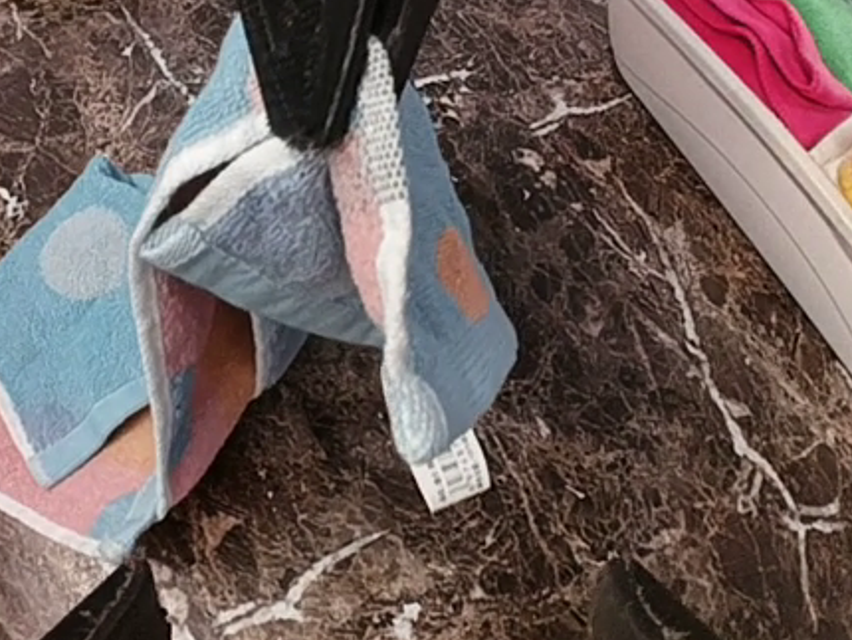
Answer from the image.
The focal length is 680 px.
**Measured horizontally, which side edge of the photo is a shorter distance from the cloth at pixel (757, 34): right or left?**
right

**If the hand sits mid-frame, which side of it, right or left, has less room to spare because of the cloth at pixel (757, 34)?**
right

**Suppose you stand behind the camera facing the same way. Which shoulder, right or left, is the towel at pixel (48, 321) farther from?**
right

